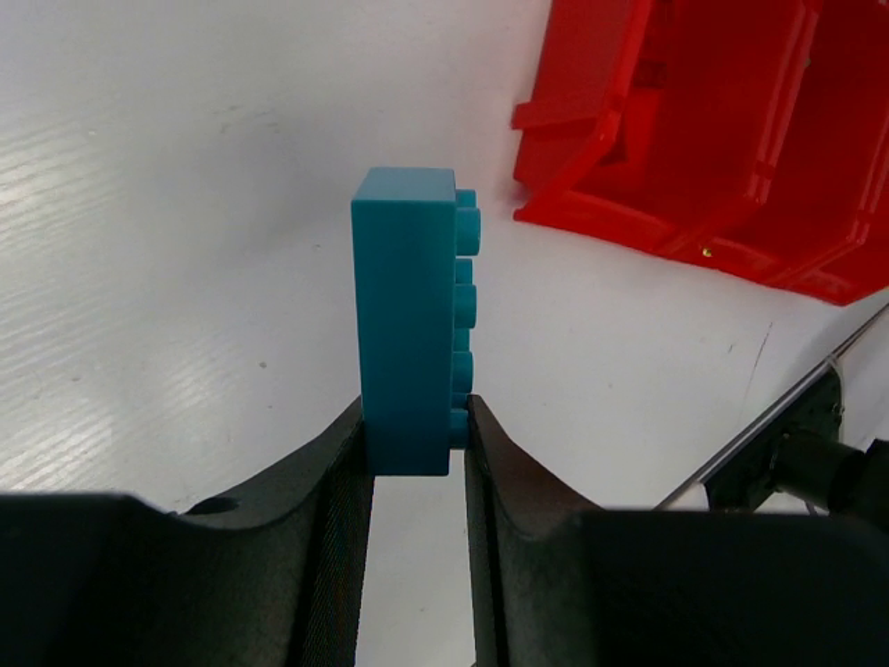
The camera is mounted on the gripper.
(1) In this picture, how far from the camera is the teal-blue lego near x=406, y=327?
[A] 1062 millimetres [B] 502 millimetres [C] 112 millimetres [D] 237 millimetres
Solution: [C]
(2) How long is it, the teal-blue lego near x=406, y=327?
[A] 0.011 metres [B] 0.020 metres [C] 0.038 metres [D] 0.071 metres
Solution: [D]
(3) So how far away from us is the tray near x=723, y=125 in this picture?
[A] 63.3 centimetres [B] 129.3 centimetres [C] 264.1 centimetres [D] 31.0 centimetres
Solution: [D]
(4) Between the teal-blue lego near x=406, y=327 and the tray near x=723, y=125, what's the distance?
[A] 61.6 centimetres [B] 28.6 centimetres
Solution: [B]
